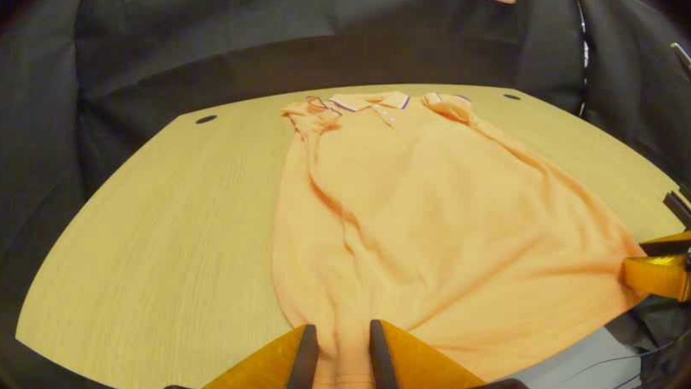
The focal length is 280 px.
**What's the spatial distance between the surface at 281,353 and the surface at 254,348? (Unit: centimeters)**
5.5 centimeters

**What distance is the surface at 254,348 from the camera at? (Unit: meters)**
0.140 meters

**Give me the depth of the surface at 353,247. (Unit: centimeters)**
21.1 centimeters

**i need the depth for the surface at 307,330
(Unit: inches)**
5.1 inches

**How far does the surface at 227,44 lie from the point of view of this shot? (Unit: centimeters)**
61.9 centimeters

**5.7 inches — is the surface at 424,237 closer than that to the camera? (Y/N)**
N

